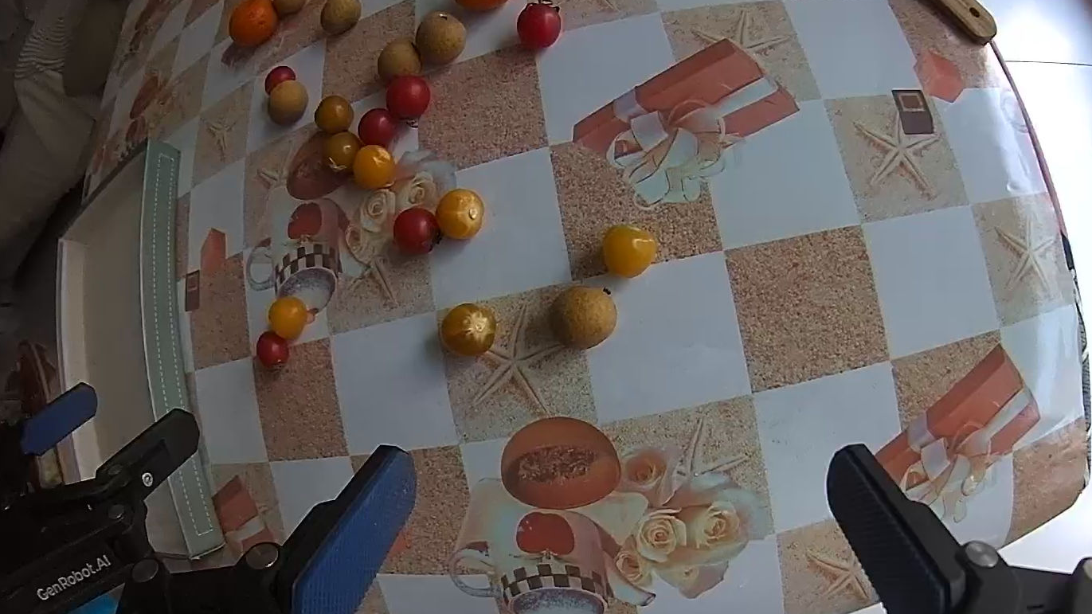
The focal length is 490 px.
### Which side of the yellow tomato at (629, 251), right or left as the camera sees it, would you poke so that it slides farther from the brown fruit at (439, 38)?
left

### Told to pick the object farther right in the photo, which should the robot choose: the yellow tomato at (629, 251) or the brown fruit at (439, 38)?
the yellow tomato

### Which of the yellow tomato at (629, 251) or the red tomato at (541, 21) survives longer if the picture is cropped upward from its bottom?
the red tomato

